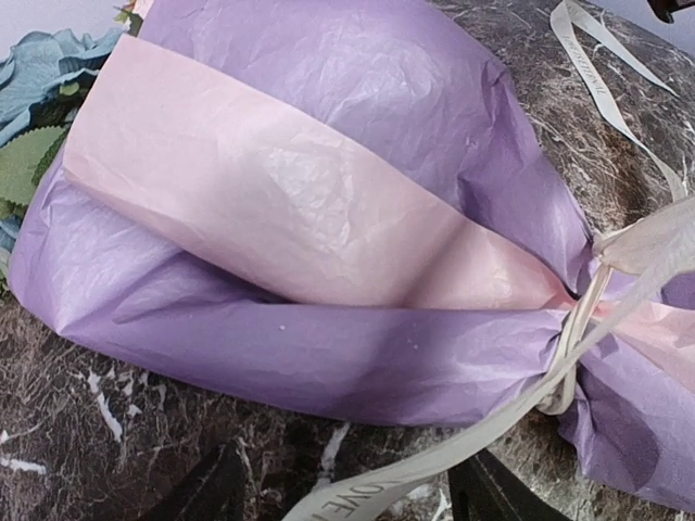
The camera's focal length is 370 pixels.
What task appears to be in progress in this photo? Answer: Handling the ribbon on a wrapped bouquet
Depth estimate for the bouquet at column 326, row 217, please. Measure in inches. Tell me briefly. Answer: Maybe 4.3 in.
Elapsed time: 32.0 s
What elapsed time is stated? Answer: 32.0 s
delta depth the spot at pixel column 626, row 202 vs the spot at pixel column 141, row 97 in inches? Answer in a sentence. Answer: The spot at pixel column 626, row 202 is farther by 3.0 in.
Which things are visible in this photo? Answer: The photo shows a bouquet with blue flowers and green leaves, purple and pink wrapping paper, a pale printed ribbon, a dark marbled surface and dark gripper fingers.
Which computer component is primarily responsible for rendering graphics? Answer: The graphics processing unit (GPU)
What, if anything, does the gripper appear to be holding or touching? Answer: Apparently a pale, printed ribbon
